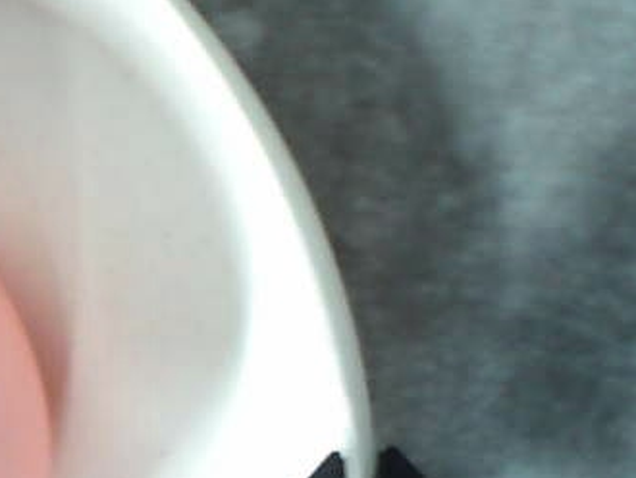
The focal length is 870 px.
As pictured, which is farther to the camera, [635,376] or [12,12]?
[12,12]

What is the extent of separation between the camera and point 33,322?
163 mm

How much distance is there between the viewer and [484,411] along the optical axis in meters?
0.126

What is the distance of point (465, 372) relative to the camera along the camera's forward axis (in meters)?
0.127

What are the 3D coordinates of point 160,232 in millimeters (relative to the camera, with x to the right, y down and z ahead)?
(-26, -1, 144)

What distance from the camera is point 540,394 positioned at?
0.397 feet

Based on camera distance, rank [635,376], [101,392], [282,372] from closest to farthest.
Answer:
[635,376] → [282,372] → [101,392]

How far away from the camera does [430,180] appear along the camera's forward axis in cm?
12.6

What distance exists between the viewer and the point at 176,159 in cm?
13.9

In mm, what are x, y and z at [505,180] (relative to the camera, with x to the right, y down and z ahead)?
(26, -8, 120)

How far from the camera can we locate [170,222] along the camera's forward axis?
14.3 cm

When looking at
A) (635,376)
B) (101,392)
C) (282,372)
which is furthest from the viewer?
(101,392)

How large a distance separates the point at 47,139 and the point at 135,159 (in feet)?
0.068

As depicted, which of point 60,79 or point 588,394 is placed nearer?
point 588,394

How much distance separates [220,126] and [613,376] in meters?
0.067

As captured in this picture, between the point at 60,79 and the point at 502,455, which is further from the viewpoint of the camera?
the point at 60,79

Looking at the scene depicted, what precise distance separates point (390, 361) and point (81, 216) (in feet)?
0.199

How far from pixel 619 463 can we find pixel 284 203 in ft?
0.191

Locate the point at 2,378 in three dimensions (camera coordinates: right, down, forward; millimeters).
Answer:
(-49, 22, 139)

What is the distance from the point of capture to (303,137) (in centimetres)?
13.6

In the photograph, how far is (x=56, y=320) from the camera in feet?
0.527
